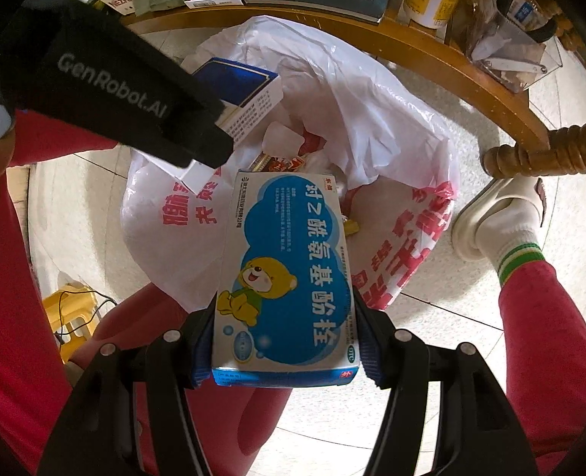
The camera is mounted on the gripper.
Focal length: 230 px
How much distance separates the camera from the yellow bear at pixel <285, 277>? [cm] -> About 10.0 cm.
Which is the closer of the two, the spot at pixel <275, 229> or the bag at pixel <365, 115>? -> The spot at pixel <275, 229>.
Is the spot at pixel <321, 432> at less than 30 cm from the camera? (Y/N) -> N.
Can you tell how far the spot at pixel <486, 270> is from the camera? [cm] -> About 32.3 cm.
